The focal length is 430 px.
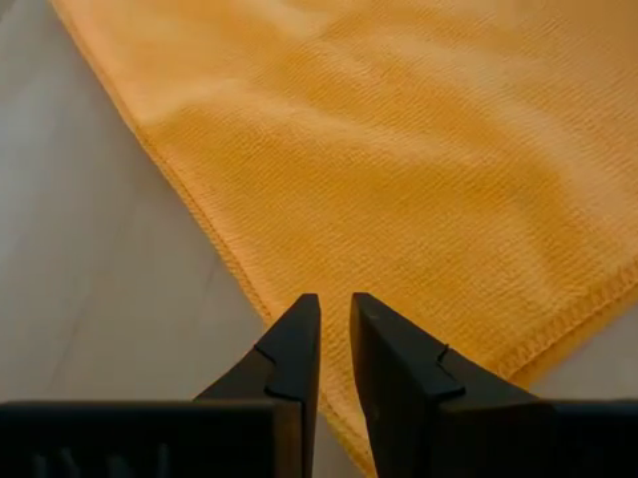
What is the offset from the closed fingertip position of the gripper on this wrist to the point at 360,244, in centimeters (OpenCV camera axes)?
(1.2, -1.8, 3.7)

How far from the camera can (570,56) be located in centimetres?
16.8

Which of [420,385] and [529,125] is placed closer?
[420,385]

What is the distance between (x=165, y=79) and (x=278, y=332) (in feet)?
0.531

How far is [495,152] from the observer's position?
153 millimetres

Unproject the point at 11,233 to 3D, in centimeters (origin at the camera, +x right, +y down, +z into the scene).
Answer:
(-13.4, -0.3, 17.7)

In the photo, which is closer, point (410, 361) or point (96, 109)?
point (410, 361)

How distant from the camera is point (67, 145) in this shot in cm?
19.4

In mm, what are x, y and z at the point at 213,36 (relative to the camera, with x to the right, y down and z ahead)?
(-51, -98, 204)

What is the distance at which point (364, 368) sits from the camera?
87mm

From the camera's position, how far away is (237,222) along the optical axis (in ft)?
0.517

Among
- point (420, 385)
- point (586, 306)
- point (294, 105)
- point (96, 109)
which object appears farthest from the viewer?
point (96, 109)

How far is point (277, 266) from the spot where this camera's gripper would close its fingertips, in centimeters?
4.3

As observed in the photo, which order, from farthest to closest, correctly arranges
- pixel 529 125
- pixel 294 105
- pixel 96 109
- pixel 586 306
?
1. pixel 96 109
2. pixel 294 105
3. pixel 529 125
4. pixel 586 306

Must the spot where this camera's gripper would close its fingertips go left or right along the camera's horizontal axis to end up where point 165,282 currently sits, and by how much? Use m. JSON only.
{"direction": "left", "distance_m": 0.060}

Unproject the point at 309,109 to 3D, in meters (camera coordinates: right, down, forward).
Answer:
(-0.004, -0.052, 0.174)

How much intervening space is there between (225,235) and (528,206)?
0.339 ft

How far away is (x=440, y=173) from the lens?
15.3 centimetres

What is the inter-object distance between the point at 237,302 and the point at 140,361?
4.0cm

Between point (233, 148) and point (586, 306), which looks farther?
point (233, 148)

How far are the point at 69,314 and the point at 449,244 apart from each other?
14.1 cm

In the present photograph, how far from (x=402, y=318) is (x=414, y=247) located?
5.9 cm

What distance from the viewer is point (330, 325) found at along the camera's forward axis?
0.448 feet

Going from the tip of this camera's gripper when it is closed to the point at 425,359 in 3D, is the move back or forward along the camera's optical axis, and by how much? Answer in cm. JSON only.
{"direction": "back", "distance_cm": 3.9}

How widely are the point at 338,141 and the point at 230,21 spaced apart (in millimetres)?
94

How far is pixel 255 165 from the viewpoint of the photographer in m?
0.165

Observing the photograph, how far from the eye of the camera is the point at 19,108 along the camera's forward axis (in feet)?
0.687
